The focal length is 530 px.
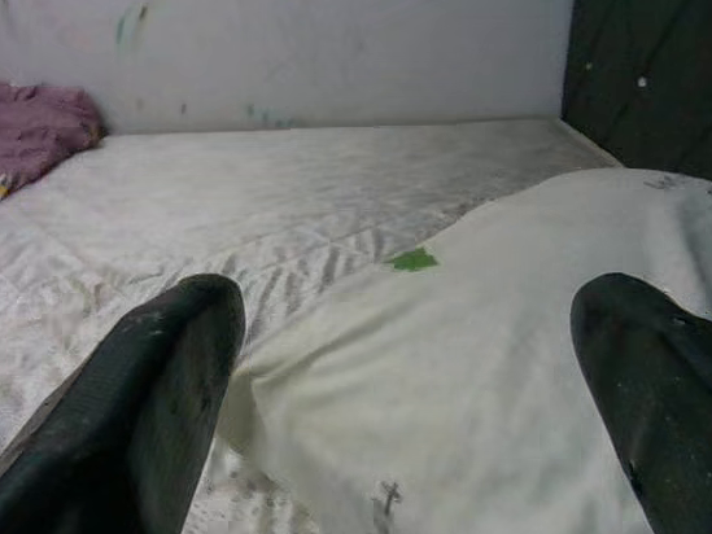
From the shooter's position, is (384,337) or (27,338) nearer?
(384,337)

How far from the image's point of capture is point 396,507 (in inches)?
11.35

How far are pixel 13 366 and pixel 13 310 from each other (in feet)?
0.449

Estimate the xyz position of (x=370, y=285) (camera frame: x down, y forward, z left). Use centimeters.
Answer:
(1.5, 41.3, -1.1)

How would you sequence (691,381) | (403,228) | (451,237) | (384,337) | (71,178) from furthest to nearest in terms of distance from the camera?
(71,178) → (403,228) → (451,237) → (384,337) → (691,381)

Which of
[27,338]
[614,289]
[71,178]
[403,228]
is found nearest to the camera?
[614,289]

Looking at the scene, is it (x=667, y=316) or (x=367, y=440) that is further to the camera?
(x=367, y=440)

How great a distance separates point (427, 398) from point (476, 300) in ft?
0.283

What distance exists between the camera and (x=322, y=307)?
402 mm

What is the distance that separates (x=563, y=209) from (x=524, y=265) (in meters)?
0.113

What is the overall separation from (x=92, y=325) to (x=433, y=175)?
26.62 inches

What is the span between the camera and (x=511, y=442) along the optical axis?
0.887ft

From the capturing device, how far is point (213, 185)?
106.9cm

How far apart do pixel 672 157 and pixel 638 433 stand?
36.95 inches

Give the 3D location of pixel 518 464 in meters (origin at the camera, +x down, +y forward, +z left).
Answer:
(0.100, 0.262, -0.082)

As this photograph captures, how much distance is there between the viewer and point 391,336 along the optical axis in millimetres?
353

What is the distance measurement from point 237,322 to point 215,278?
1.1cm

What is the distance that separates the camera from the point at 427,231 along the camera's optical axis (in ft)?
2.733

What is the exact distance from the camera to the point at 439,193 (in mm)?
968

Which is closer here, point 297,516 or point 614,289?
point 614,289

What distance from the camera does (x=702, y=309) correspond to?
0.324 m

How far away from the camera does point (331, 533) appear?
36.0 centimetres

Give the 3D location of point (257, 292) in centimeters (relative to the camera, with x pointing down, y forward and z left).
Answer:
(3.4, 69.7, 12.9)
